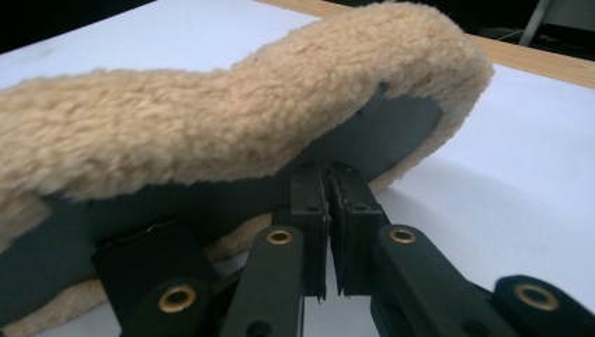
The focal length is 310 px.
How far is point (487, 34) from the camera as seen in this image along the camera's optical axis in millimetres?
1555

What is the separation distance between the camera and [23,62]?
35.1 cm

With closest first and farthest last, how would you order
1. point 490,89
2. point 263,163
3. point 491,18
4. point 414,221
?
point 263,163 → point 414,221 → point 490,89 → point 491,18

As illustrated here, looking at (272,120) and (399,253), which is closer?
(399,253)

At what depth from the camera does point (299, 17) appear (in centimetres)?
40.4

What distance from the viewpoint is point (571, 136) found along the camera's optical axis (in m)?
0.228

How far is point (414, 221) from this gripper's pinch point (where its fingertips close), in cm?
9.8

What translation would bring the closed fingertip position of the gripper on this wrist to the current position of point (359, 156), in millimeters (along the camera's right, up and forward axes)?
(19, 12, 22)

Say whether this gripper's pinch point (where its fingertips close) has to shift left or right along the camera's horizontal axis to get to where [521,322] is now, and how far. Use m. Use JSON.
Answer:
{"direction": "right", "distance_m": 0.027}

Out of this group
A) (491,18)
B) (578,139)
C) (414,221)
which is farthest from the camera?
(491,18)

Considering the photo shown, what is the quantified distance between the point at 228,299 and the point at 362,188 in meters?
0.046

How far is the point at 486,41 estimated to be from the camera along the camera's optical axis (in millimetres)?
357

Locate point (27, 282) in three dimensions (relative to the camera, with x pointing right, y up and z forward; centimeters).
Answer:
(-9.4, -4.0, 10.6)

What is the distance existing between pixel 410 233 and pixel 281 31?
36.2 centimetres

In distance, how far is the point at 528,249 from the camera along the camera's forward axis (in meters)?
0.169

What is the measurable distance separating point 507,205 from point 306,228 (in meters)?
0.171

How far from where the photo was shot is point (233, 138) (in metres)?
0.099

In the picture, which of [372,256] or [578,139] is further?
[578,139]

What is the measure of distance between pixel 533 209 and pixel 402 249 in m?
0.174

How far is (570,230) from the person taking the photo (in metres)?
0.175

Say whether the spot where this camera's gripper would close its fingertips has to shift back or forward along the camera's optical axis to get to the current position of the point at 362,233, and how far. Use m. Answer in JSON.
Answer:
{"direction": "back", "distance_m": 0.035}

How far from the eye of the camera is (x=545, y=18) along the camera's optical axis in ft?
4.111

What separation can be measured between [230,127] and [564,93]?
12.20 inches

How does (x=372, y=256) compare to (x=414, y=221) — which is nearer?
(x=372, y=256)

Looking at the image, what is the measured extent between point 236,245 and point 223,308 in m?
0.102

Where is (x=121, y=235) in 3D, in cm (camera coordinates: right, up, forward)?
(-5.6, -2.1, 9.6)

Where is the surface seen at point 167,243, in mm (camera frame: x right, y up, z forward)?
(-41, -24, 97)
